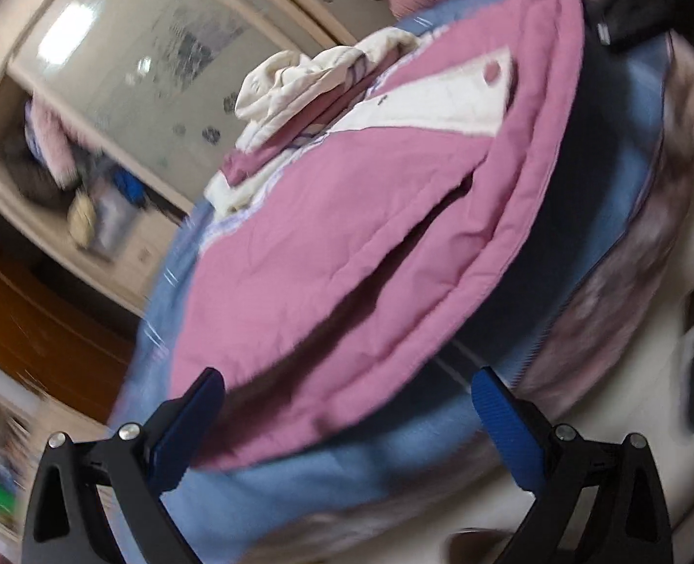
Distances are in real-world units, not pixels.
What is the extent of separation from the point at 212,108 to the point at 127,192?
1.754 feet

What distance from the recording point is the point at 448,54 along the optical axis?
250mm

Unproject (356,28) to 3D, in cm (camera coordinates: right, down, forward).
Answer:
(3.9, -117.4, 103.8)

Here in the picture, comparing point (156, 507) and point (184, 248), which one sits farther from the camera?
point (184, 248)

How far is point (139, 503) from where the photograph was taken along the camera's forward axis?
0.127ft

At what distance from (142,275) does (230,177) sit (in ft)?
3.866

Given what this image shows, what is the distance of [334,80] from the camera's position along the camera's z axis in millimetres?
395

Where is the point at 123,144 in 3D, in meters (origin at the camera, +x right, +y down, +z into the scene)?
(-0.939, -0.586, 0.923)

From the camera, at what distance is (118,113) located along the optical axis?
84.7cm

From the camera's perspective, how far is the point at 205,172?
114.6 cm

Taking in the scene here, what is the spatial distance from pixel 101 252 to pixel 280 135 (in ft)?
4.296

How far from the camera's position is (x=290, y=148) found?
424mm

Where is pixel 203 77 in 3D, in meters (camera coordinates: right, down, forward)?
(-0.593, -0.848, 0.942)

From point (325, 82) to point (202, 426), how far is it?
1.500 ft

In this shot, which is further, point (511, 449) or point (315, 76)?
point (315, 76)

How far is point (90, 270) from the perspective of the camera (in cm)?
112.0

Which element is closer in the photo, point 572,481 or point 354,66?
point 572,481

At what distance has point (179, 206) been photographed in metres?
1.159

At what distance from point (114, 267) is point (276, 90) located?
1.342 m

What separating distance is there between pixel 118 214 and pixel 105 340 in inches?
50.58

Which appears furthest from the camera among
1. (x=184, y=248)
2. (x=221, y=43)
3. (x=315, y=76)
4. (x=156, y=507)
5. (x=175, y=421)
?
(x=221, y=43)

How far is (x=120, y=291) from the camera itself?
123.6 cm

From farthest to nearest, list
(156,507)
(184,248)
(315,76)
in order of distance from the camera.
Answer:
1. (184,248)
2. (315,76)
3. (156,507)
